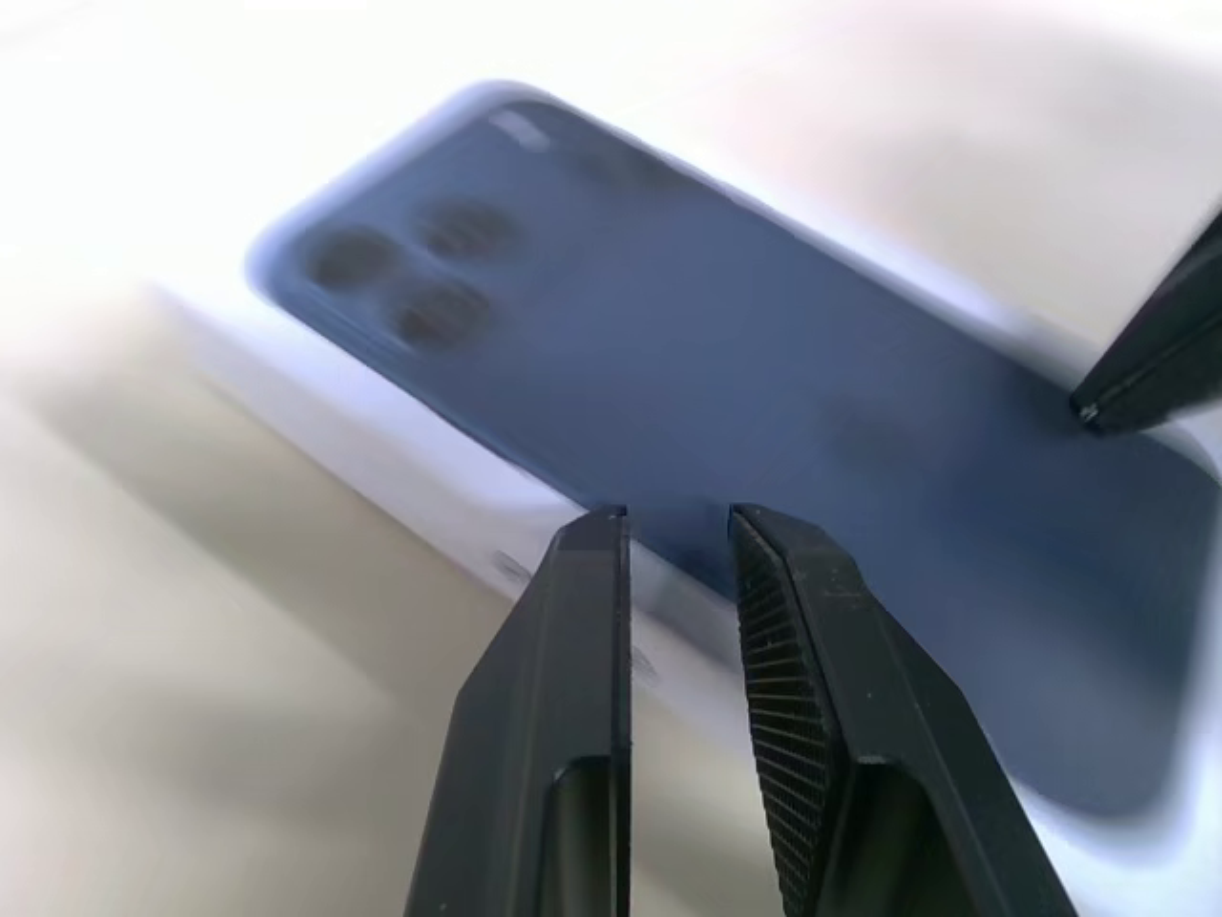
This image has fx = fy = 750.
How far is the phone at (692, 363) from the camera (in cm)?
11.7
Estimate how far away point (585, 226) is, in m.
0.129
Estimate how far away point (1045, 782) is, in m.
0.091
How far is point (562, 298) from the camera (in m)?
0.120
